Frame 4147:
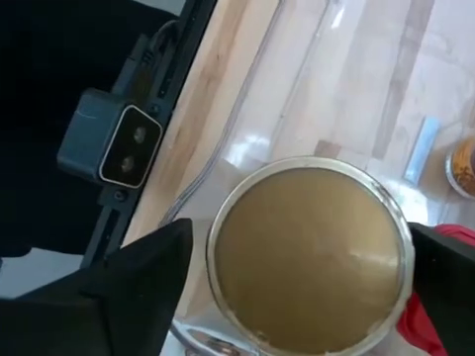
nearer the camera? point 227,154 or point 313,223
Between point 227,154 and point 313,223, the one closer to the camera is point 313,223.

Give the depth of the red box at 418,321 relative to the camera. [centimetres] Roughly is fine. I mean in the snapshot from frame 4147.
The range from the camera to the red box at 418,321 is 11 cm.

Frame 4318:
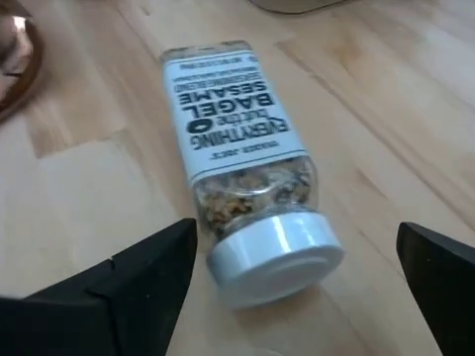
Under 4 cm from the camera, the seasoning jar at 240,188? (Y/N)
N

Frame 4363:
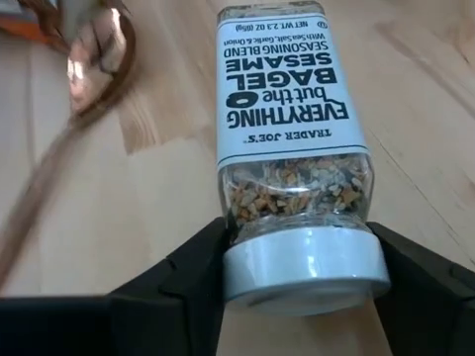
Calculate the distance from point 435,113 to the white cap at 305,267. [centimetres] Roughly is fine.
The distance of point 435,113 from the white cap at 305,267 is about 12 cm.

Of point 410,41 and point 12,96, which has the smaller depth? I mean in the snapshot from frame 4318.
In the depth comparison of point 410,41 and point 12,96, the closer one is point 12,96.

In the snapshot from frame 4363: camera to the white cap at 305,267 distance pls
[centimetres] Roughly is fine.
The white cap at 305,267 has a depth from the camera of 7 cm.

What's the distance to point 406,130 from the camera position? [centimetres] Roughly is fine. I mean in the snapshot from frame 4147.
The depth of point 406,130 is 20 cm.

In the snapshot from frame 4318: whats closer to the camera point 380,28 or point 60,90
Between point 380,28 and point 60,90, the one more in the foreground is point 60,90.

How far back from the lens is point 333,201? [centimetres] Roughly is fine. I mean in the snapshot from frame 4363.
The estimated depth of point 333,201 from the camera is 8 cm.

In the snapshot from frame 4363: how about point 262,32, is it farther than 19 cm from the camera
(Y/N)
N

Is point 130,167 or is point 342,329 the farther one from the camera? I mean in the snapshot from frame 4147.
In terms of distance to the camera, between point 130,167 and point 342,329 the larger belongs to point 130,167.

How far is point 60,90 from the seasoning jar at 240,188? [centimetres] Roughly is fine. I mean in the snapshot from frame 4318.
The real-world distance between point 60,90 and the seasoning jar at 240,188 is approximately 14 cm.

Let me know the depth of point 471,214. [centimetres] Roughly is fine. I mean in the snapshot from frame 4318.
Point 471,214 lies at roughly 14 cm from the camera.

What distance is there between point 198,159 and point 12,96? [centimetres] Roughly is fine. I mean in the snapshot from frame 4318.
The estimated distance from point 12,96 to point 198,159 is 13 cm.

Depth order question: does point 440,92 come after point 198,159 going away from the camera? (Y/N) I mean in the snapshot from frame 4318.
Y

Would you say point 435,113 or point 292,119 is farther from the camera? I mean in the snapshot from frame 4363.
Comparing point 435,113 with point 292,119, the object at greater depth is point 435,113.

